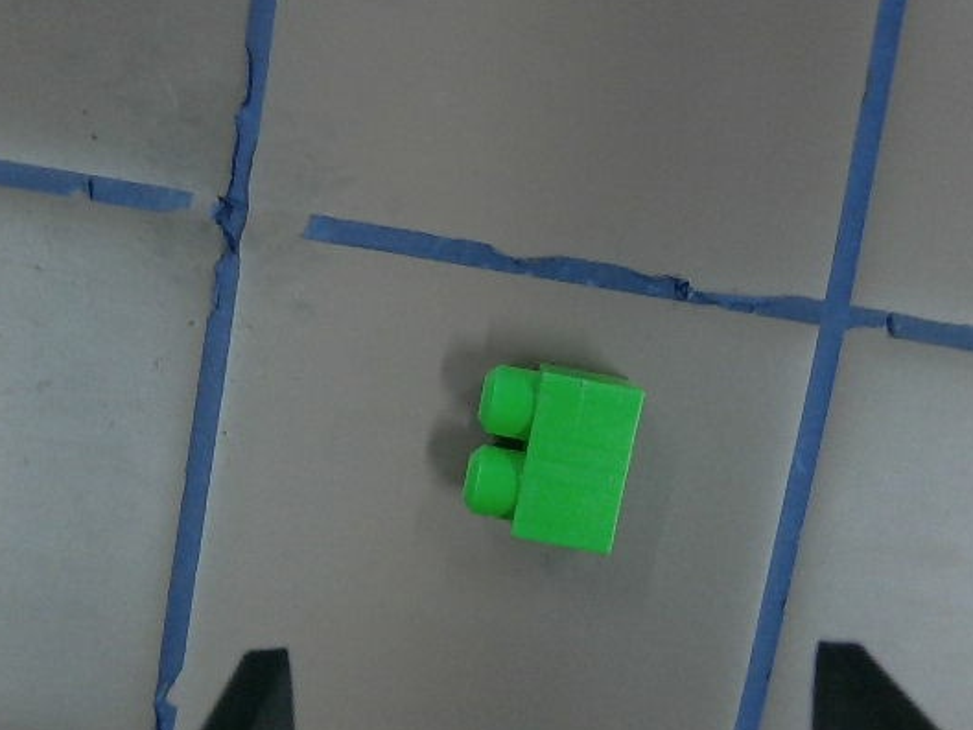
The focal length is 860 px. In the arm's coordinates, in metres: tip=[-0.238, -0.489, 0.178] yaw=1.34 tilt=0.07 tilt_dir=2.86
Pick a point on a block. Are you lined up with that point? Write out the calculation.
Block: at (551, 478)
Going straight down, the gripper lands at: (517, 497)
Gap right in the image ≈ 0.012 m
Gap up in the image ≈ 0.007 m
Image right, in the arm's axes = (cos(yaw), sin(yaw)) = (cos(1.34), sin(1.34)) = (0.229, 0.973)
Image up, in the arm's axes = (-sin(yaw), cos(yaw)) = (-0.973, 0.229)
Move = gap right * image right + gap up * image up = 0.012 * (0.229, 0.973) + 0.007 * (-0.973, 0.229) = (-0.004, 0.013) m
Target = tip + move = (-0.238, -0.489) + (-0.004, 0.013) = (-0.242, -0.476) m
Length of the move = sqrt((-0.004)^2 + 0.013^2) = 0.014 m
Lined up (within 0.02 m)? 0.014 < 0.02, so yes
